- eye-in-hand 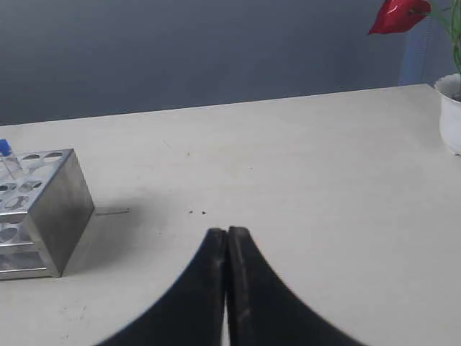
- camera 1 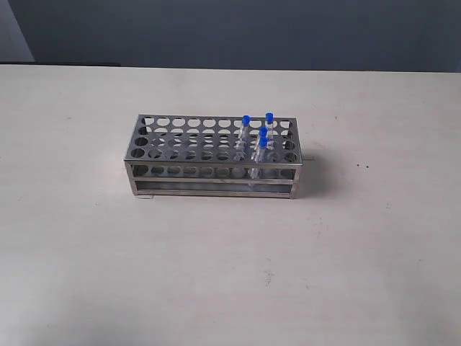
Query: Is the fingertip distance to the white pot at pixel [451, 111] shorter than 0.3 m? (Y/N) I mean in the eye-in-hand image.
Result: N
